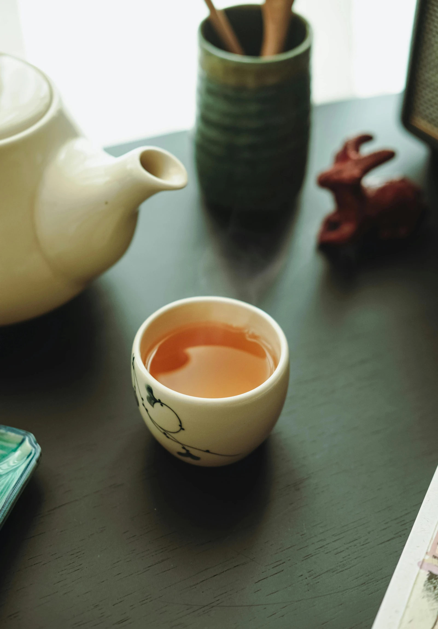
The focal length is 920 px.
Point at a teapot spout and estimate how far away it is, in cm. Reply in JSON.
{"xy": [97, 204], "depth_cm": 48.1}
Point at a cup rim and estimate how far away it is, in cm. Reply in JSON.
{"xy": [232, 398], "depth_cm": 41.6}
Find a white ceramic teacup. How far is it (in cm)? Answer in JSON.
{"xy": [210, 415], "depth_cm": 41.6}
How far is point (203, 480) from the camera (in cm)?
45.8
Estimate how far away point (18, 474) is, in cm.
43.6
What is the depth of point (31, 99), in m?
0.475
